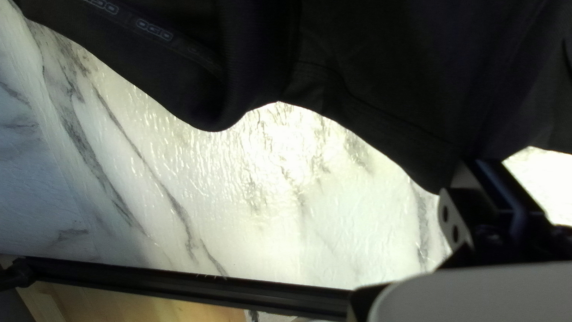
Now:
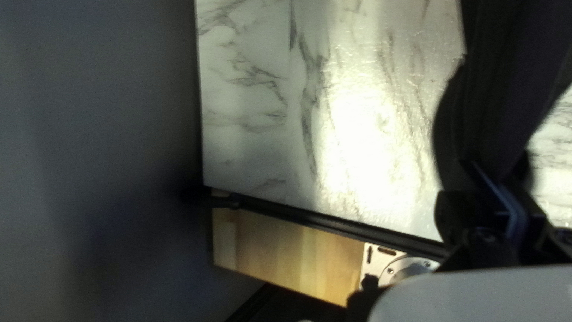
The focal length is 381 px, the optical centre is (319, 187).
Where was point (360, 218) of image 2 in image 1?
[224, 272]
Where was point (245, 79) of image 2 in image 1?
out of view
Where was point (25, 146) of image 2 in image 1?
out of view
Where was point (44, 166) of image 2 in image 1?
out of view
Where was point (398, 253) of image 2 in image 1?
[294, 317]
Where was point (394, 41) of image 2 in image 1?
out of view
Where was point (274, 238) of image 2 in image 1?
[114, 307]
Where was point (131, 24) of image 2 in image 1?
out of view
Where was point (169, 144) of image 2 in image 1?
out of view
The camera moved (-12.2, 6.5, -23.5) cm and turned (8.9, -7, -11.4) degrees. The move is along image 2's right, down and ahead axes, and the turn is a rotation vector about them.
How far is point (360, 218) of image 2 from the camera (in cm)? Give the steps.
Same point in image 1: (224, 272)
Lens distortion: small
Without the rotation = (224, 272) rotated by (-8.9, 7, 11.4) degrees = (248, 317)
Shift in x = 248 - 360 = -112 px
Pixels from centre = 248 - 319 = -71 px
Depth = (focal length * move right - pixels from centre * move ahead) / shift = (381 * (-12.2) - (-71) * (-23.5)) / (-112) = (-4648.2 - 1668.5) / (-112) = -6316.7 / (-112) = 56.4 cm
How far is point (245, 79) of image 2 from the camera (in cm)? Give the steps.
Same point in image 1: out of view, so can't triangulate
Depth: about 56.7 cm
